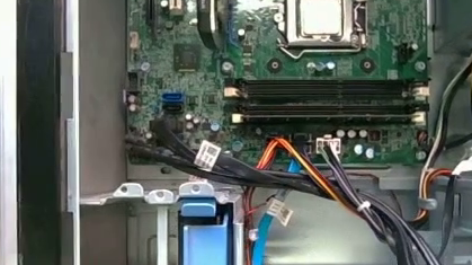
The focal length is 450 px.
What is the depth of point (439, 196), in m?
0.34
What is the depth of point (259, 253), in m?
0.32
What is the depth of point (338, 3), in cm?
36.2
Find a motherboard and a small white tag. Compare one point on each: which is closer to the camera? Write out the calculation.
Motherboard: pixel (278, 7), depth ≈ 36.5 cm
Small white tag: pixel (208, 153), depth ≈ 29.3 cm
Depths: 29.3 < 36.5
Closer: small white tag
